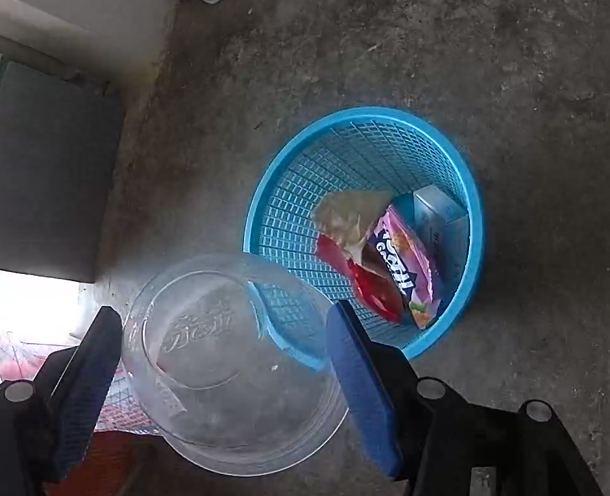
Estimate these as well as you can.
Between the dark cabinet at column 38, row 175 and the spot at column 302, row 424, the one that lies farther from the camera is the dark cabinet at column 38, row 175.
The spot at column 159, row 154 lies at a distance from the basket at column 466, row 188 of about 80.9 cm.
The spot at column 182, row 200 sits 83.6 cm from the camera.
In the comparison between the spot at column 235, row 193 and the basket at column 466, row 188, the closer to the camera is the basket at column 466, row 188.
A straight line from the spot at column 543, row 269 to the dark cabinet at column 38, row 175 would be 109.0 cm long.
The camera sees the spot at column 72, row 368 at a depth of 7.6 cm.
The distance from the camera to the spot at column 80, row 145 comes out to 95.4 cm.
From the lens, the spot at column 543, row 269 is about 42.5 cm away.
